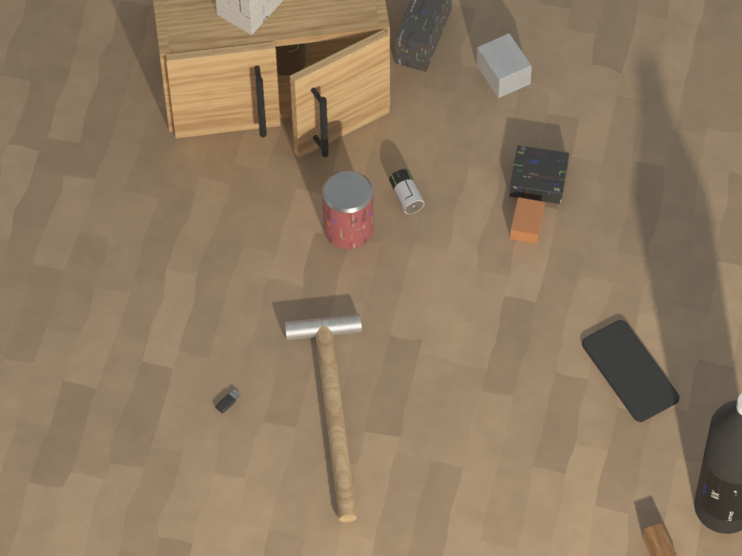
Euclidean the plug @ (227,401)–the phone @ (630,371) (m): 0.58
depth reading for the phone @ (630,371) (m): 4.07
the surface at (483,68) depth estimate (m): 4.33
